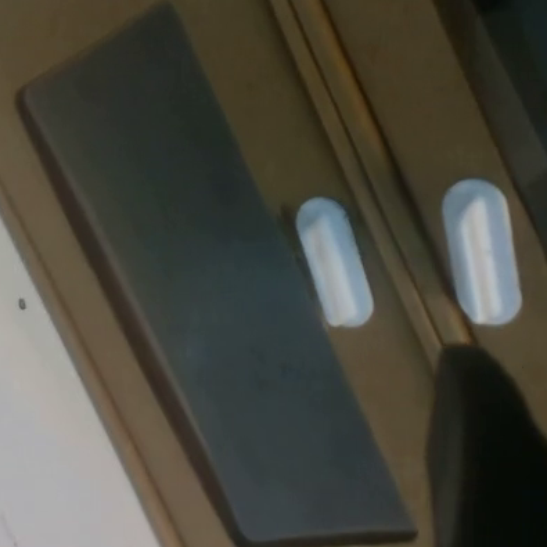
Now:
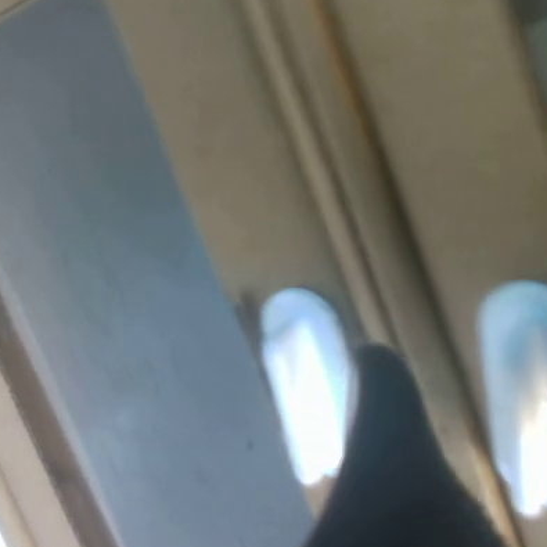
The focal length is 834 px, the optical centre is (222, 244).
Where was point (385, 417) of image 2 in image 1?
on the gripper
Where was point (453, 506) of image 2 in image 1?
on the gripper
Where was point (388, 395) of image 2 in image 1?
on the gripper
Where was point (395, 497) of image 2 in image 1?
on the gripper
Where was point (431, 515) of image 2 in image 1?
on the gripper
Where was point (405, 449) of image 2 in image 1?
on the gripper
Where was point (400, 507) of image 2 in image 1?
on the gripper
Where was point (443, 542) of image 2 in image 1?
on the gripper
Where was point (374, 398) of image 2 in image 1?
on the gripper
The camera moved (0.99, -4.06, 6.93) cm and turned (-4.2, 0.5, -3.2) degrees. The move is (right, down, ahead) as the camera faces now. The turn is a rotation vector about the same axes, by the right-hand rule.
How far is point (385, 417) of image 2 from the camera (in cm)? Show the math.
In image 1: it moves with the camera, so can't triangulate
Depth by eye ≈ 9.1 cm
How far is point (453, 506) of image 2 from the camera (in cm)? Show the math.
In image 1: it moves with the camera, so can't triangulate
Depth by eye ≈ 7.4 cm
